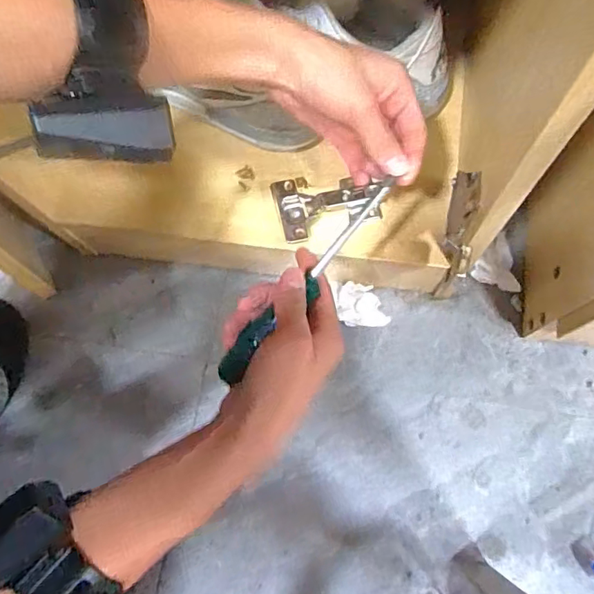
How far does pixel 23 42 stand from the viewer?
0.263 meters

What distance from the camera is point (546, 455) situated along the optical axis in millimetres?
534

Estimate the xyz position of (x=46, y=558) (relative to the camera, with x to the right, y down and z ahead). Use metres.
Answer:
(-0.139, 0.146, 0.313)

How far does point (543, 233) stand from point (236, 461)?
1.228 feet

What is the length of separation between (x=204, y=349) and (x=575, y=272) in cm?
37.8

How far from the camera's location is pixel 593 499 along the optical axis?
51.7 cm

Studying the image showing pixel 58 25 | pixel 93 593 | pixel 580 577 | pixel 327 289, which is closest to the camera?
pixel 58 25

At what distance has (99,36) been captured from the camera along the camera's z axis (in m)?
0.277

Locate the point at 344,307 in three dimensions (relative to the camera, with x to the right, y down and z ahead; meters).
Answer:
(0.052, 0.010, 0.577)

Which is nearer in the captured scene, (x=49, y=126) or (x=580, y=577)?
(x=49, y=126)

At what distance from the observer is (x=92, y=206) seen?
51.6cm

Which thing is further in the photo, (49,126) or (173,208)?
(173,208)

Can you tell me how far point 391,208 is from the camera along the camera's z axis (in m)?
0.507

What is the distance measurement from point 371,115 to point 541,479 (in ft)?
1.322

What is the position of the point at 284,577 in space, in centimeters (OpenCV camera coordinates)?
(-1.1, 26.8, 52.1)

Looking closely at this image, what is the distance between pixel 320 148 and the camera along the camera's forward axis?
0.524m

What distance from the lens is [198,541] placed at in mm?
530

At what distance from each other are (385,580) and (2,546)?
355mm

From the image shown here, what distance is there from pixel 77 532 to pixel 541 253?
0.459m

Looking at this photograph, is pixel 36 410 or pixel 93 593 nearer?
pixel 93 593

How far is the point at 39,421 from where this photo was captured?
58.3 cm

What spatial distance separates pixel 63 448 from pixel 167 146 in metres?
0.407

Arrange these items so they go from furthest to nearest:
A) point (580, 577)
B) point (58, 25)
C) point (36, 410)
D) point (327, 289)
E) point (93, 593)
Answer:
point (36, 410) → point (580, 577) → point (327, 289) → point (93, 593) → point (58, 25)
